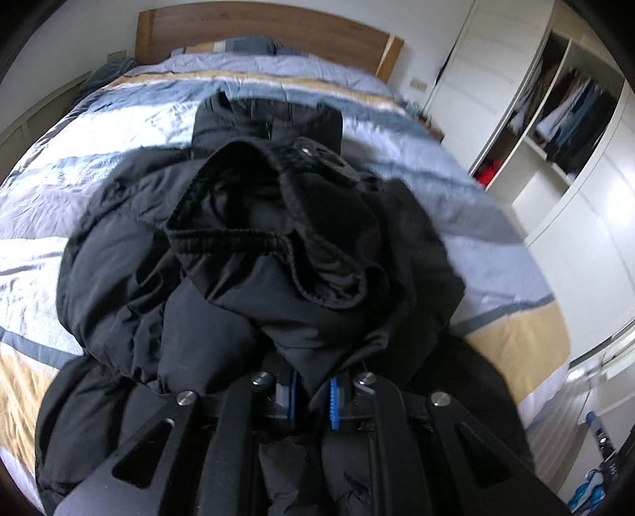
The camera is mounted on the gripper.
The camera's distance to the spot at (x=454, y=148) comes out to 56.6in.
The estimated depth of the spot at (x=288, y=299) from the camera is 3.3in.
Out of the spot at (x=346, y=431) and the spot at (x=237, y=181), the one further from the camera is the spot at (x=237, y=181).
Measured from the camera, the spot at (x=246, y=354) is 3.8in away.
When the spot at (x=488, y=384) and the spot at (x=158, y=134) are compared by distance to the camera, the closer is the spot at (x=488, y=384).
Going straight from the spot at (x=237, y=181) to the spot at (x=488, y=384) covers 12.6in.
